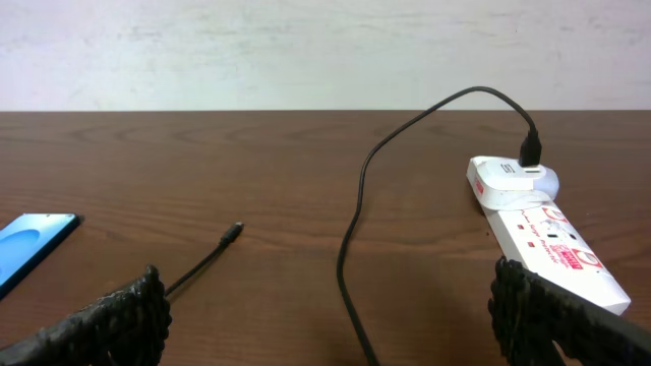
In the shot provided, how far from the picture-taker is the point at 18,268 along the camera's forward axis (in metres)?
0.308

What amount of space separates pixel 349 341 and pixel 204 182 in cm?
28.2

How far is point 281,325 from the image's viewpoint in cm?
25.6

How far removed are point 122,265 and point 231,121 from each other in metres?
0.333

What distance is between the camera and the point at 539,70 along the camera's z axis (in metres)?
0.537

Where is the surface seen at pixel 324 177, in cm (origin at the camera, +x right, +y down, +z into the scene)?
(0.3, -0.5, 42.5)

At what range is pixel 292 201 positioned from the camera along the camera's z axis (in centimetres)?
38.6

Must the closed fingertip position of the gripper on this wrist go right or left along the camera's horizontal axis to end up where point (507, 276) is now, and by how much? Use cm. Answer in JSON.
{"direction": "right", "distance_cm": 5.0}

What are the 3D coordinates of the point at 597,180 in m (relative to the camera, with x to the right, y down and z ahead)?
(0.326, -0.001, 0.387)

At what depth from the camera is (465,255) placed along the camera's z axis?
30.4 centimetres

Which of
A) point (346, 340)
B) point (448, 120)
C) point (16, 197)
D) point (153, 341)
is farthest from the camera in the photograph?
point (448, 120)

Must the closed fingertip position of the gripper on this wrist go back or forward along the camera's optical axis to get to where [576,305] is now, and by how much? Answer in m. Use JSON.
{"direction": "back", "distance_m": 0.028}

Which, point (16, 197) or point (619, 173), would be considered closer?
point (619, 173)

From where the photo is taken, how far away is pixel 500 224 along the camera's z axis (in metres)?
0.308

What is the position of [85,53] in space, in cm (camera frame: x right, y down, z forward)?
(-43.4, -23.5, 60.0)

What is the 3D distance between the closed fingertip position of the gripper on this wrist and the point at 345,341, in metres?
0.171

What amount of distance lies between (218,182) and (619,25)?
0.630m

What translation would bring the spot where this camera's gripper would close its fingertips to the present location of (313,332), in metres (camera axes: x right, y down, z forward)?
(-0.006, 0.080, 0.155)

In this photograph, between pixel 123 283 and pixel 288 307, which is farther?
pixel 123 283

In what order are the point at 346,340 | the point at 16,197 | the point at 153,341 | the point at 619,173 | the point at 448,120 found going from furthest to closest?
the point at 448,120 > the point at 16,197 > the point at 619,173 > the point at 346,340 > the point at 153,341

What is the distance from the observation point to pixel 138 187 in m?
0.429

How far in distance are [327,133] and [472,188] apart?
23.7cm

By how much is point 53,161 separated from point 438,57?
633mm

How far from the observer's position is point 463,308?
0.260 m

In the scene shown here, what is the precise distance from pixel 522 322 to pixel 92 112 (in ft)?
2.633

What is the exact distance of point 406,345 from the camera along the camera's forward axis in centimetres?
23.8

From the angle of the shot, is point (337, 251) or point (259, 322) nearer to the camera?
point (259, 322)
